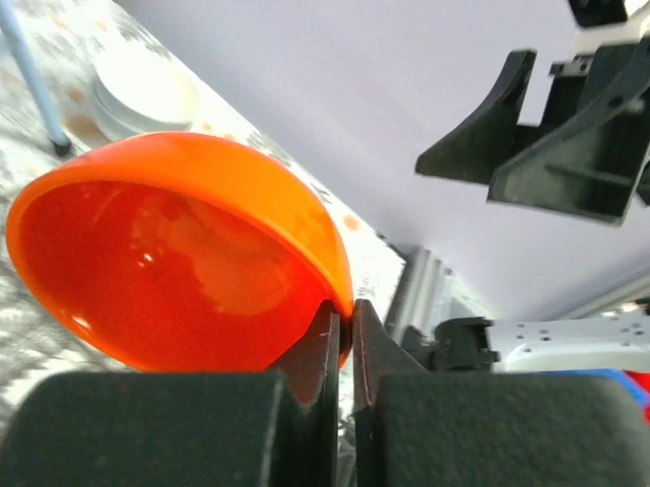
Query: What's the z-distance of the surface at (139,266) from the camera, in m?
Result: It's about 0.179 m away.
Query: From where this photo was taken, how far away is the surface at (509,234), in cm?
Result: Roughly 79.1 cm from the viewpoint.
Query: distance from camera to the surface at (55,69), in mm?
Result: Roughly 575 mm from the viewpoint.
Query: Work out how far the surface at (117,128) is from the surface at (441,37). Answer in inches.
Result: roughly 18.4 in
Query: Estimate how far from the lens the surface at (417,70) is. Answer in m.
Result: 0.683 m from the camera.
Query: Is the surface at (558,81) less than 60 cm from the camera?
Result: Yes.
